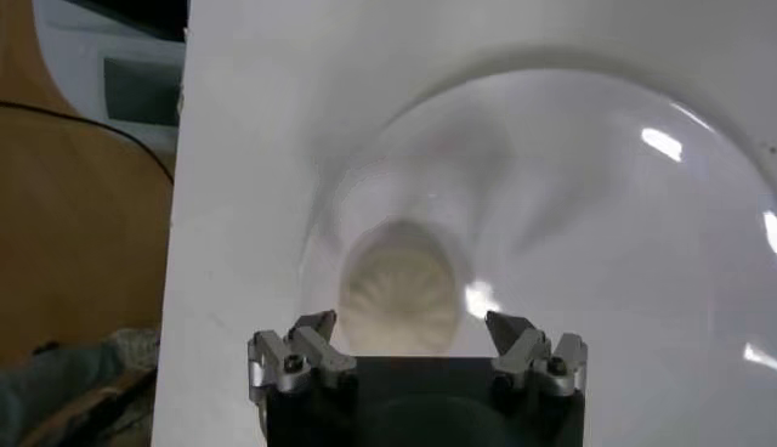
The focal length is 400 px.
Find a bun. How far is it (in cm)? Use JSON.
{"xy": [398, 286], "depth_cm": 26.7}
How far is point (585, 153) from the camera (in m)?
0.253
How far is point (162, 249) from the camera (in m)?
1.127
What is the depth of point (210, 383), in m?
0.295
